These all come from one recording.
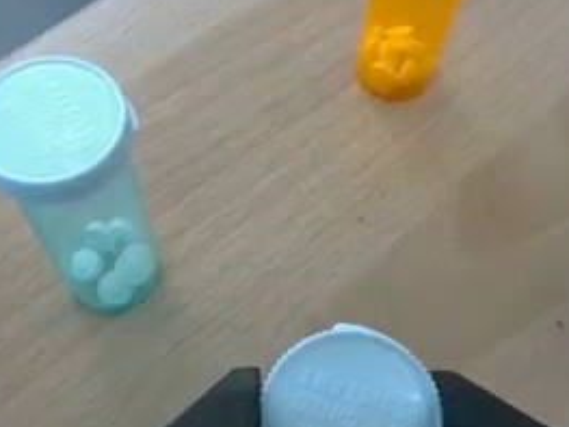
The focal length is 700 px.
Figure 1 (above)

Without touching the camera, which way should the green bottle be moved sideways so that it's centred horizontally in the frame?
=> Right.
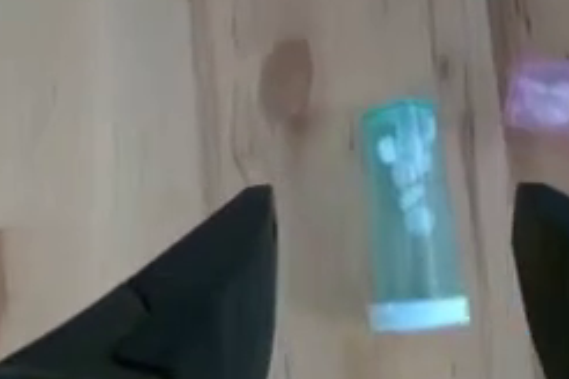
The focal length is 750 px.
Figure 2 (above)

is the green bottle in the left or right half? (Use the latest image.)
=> Right.
